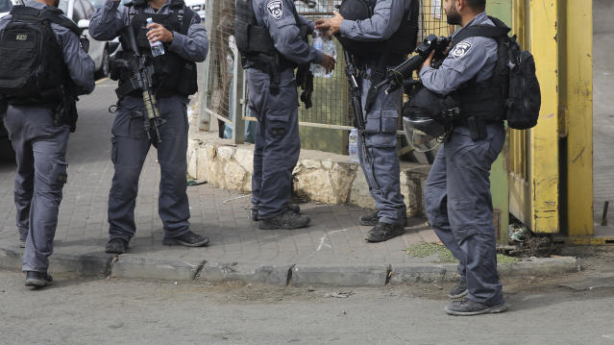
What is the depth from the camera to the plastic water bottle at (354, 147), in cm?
714.8
